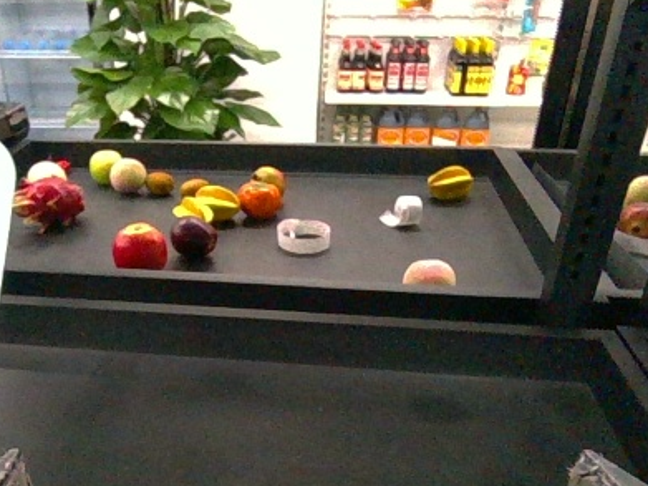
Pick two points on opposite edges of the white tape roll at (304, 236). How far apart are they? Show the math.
Actual span ≈ 9.5 cm
Edges: (277, 238), (330, 238)
Span in pixels = 330 − 277 = 53 px
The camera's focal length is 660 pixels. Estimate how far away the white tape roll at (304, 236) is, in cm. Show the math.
Depth = focal length × actual span / span in pixels = 660 × 9.5 / 53 = 118.3 cm
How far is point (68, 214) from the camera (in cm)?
127.3
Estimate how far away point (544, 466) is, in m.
0.71
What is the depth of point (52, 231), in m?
1.27
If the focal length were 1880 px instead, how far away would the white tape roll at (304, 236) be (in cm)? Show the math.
Depth = focal length × actual span / span in pixels = 1880 × 9.5 / 53 = 337.0 cm
